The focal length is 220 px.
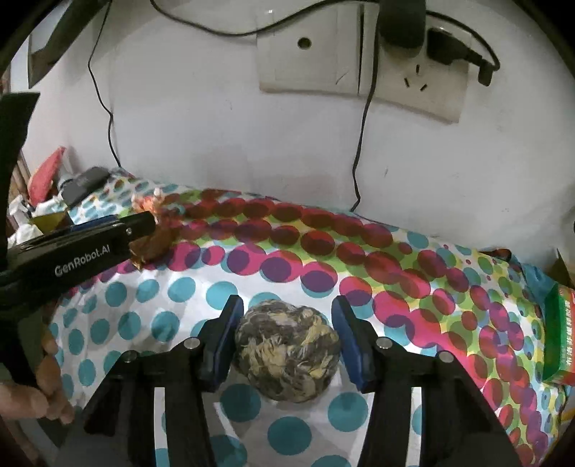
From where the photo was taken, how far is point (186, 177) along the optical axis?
26.6 centimetres

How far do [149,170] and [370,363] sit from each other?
36.3 cm

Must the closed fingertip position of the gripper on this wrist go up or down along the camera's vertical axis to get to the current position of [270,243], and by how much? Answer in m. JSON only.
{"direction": "up", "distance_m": 0.037}

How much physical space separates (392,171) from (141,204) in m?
0.229

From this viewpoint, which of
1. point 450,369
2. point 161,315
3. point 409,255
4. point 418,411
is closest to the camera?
point 450,369

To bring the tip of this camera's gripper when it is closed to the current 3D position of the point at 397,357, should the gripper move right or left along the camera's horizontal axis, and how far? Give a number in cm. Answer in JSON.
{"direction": "right", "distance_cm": 3.8}

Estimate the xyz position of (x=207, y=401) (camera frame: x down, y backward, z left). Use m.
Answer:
(0.093, -0.100, 0.047)

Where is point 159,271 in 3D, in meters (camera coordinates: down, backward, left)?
(0.024, -0.170, 0.112)

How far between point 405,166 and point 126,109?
14.36 inches

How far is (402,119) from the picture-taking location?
13.8 cm

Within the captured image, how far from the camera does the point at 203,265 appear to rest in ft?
0.570

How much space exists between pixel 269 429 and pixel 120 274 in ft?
0.595

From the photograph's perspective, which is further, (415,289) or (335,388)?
(415,289)

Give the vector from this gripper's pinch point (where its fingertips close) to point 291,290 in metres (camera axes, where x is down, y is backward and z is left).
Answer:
(-0.003, -0.028, -0.002)

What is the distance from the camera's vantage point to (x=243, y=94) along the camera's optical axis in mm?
168

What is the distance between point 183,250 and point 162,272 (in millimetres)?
29

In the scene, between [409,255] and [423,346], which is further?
[409,255]

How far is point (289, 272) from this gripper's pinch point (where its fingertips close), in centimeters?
4.2

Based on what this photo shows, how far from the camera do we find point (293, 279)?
0.163 meters

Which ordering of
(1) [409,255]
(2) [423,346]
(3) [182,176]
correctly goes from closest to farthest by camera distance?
(2) [423,346] < (1) [409,255] < (3) [182,176]

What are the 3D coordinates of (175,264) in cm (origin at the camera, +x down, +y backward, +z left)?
(1.8, -17.5, 9.7)

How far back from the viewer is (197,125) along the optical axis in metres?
0.206

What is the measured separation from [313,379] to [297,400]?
14mm

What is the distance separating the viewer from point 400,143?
152mm

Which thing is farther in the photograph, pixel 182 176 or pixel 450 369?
pixel 182 176

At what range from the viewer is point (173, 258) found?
7.08 inches

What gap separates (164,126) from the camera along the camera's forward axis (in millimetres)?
219
